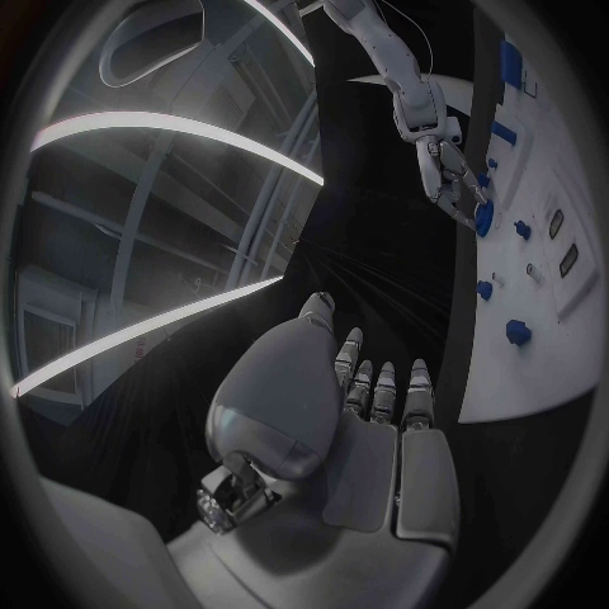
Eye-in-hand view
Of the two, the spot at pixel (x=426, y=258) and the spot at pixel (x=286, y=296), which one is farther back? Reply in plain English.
The spot at pixel (x=286, y=296) is farther.

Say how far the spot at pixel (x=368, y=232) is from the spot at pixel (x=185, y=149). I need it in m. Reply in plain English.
Best guess: 2.30 meters.

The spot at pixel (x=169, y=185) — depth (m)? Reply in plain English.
I'd estimate 1.49 meters.

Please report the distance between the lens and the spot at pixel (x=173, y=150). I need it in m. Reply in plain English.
Around 1.39 meters.

